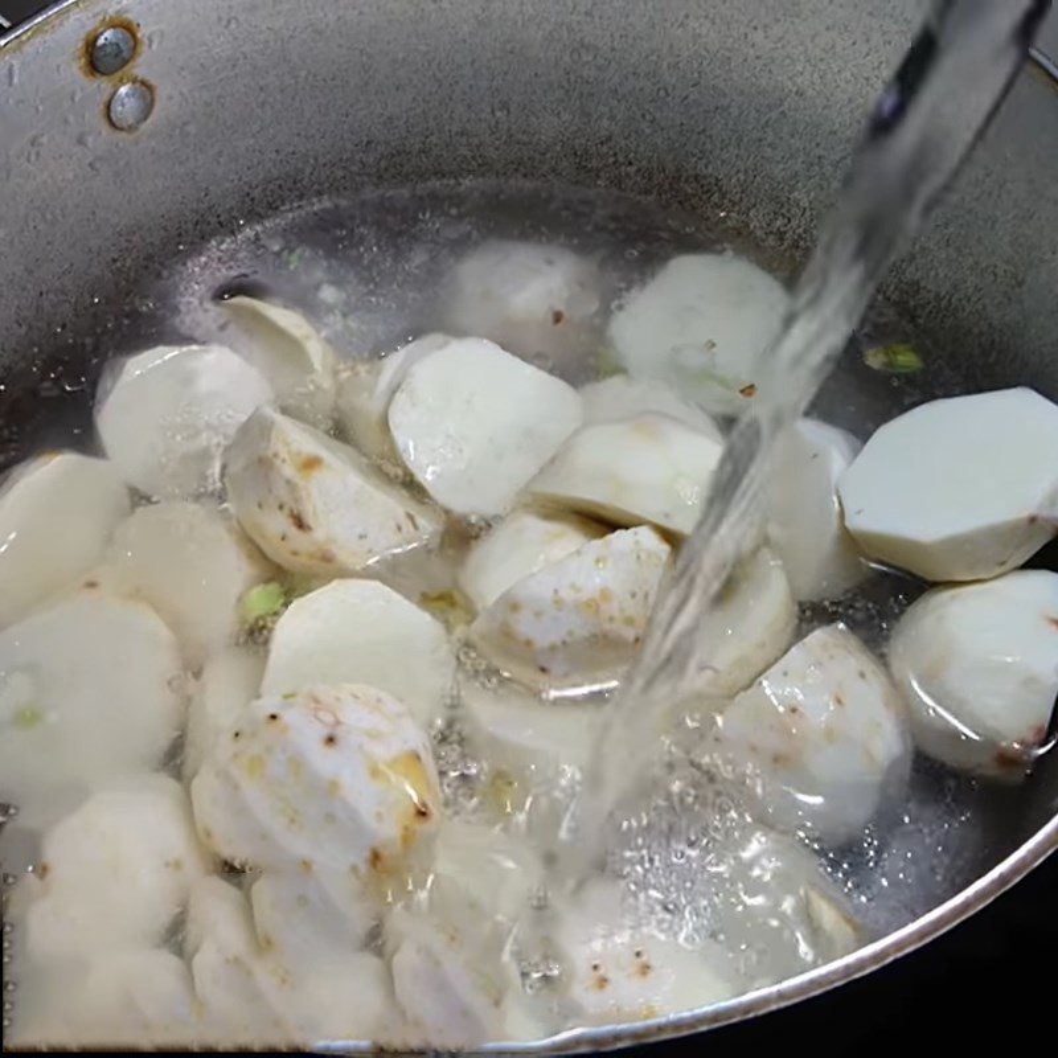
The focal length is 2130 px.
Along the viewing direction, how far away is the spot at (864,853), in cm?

The range from the camera to the spot at (864,853) is 52.9 cm.

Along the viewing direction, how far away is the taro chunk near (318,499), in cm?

The range from the camera to the taro chunk near (318,499) is 55.4 cm.

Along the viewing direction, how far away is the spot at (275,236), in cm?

The range from the camera to the spot at (275,236) is 68.0 cm.

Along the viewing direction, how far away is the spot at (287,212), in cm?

The range from the camera to the spot at (287,212) is 68.4 cm.

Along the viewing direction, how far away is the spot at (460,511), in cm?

The range from the camera to the spot at (460,511) is 58.4 cm.

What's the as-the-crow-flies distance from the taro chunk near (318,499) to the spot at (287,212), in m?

The 3D distance between the taro chunk near (318,499) and the spot at (287,212) comes to 0.162 m.

